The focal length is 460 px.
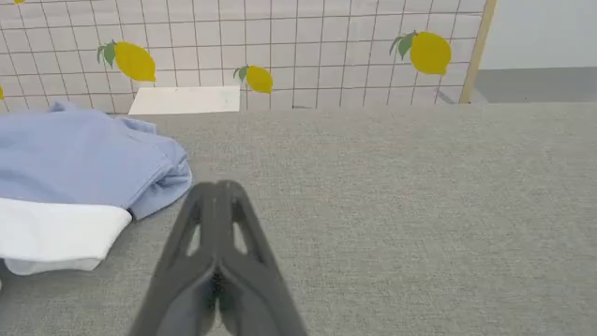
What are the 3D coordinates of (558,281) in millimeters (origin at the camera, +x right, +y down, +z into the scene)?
(144, 64, 289)

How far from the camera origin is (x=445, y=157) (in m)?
0.388

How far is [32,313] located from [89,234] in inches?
2.34

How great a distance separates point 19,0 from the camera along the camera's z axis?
2.586 ft

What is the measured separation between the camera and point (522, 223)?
1.071 ft

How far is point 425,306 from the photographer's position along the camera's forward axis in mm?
267

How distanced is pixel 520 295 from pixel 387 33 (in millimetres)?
726

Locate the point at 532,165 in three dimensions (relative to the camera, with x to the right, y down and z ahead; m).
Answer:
(0.173, -0.002, 0.382)

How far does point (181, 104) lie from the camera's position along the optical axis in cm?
89.7

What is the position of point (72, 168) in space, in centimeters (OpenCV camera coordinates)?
(-14.2, 0.0, 26.7)

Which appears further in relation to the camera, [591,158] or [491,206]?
[591,158]

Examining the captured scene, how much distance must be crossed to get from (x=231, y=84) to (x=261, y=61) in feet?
0.253

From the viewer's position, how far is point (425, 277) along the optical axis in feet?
0.929

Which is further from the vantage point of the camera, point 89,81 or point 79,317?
point 89,81

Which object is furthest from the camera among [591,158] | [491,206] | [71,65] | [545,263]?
[71,65]

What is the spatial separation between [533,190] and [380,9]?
0.624 m

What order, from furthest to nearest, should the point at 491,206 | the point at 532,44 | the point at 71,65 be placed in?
the point at 532,44 > the point at 71,65 > the point at 491,206

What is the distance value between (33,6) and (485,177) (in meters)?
0.842

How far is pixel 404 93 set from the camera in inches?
39.59

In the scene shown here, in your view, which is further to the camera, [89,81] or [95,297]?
[89,81]

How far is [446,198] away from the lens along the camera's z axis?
0.342 meters

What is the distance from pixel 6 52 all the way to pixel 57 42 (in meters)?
0.119

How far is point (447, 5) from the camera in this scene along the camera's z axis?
2.966 ft
